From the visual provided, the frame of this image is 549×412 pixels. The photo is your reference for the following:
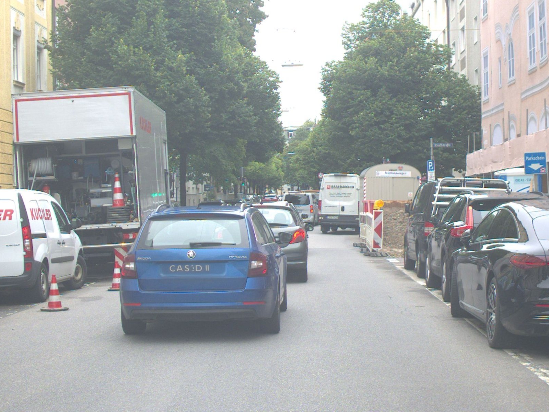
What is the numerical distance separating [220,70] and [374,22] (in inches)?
802

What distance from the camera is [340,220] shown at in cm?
5148

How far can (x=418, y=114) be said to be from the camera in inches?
2221

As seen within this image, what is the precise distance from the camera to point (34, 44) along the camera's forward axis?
43.3 meters

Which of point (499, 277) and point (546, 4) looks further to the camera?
point (546, 4)

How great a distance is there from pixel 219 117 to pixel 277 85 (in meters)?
8.11

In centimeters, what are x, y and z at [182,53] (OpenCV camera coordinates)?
(-321, -531, 4108)

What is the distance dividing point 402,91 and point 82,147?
33530 mm

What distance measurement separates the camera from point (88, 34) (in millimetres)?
43001

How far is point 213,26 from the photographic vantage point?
42731 millimetres

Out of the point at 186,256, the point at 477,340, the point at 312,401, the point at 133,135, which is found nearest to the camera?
the point at 312,401

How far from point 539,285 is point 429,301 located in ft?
21.3

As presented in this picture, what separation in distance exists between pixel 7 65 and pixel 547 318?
31.3 meters

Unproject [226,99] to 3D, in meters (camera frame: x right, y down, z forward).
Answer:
(-1.81, -4.05, 44.79)

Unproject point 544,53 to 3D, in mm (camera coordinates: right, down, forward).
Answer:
(8917, -4995, 38906)

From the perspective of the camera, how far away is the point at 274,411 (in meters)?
8.38

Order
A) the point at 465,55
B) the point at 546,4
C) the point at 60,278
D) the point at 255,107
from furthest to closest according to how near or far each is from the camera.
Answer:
the point at 465,55
the point at 255,107
the point at 546,4
the point at 60,278

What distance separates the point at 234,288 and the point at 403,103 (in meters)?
45.4

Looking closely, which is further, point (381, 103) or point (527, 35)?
point (381, 103)

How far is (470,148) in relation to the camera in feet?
190

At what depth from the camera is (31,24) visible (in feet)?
140

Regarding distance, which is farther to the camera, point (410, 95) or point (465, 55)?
point (465, 55)

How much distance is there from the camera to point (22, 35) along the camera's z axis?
41.4m
